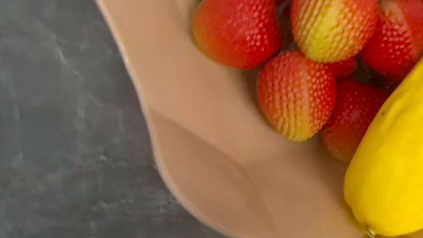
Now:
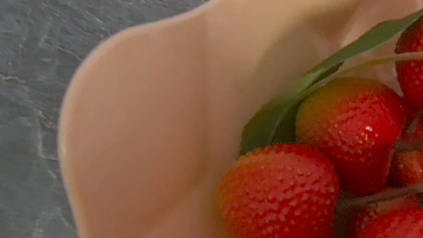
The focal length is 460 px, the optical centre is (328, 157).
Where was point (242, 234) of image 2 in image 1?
[219, 44]
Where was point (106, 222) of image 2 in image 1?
[126, 29]
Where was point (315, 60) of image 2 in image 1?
out of view
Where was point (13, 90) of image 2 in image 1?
[30, 26]
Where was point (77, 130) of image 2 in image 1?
out of view
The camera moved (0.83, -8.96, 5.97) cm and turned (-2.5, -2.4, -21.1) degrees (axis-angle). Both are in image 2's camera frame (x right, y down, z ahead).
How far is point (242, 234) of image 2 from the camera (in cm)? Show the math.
Match in image 1: (219, 44)
Lens distortion: small, but non-square pixels can throw off triangulation
Depth by eye ≈ 14.1 cm
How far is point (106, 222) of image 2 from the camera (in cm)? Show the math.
Match in image 1: (126, 29)
Lens distortion: small, but non-square pixels can throw off triangulation
Depth by eye ≈ 11.1 cm
